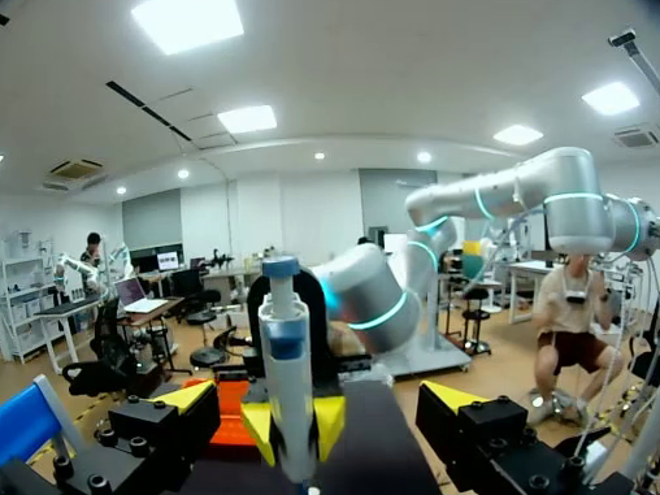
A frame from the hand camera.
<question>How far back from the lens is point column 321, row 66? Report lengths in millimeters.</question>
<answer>2022 mm</answer>
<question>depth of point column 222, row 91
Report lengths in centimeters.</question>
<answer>218.3 cm</answer>
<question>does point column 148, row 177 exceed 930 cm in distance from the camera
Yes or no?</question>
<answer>no</answer>
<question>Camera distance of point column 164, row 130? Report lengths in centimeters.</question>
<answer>263.7 cm</answer>
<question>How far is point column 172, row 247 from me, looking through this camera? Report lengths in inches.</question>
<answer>205.3 in</answer>
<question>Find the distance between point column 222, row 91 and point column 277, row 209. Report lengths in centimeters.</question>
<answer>308.1 cm</answer>
